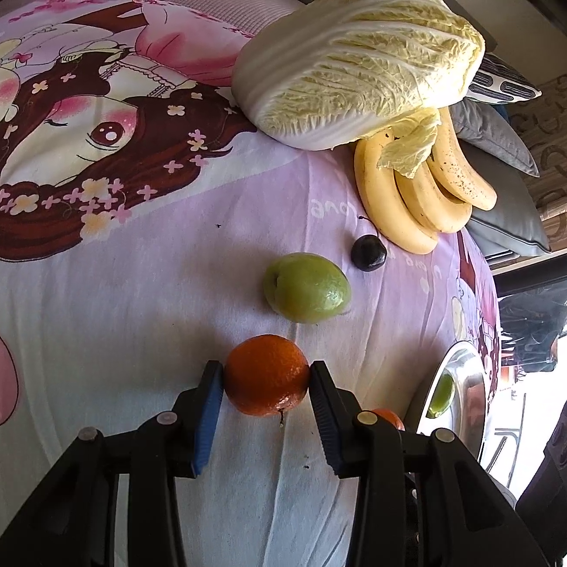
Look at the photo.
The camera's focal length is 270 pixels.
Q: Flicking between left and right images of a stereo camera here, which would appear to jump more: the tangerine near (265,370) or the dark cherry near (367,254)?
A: The tangerine.
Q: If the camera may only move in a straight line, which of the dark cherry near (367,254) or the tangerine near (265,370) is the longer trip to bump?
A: The dark cherry.
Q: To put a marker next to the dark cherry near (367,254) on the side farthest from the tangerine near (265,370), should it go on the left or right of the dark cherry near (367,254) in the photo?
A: Right.
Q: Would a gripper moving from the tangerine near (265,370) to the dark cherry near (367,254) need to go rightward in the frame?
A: Yes.
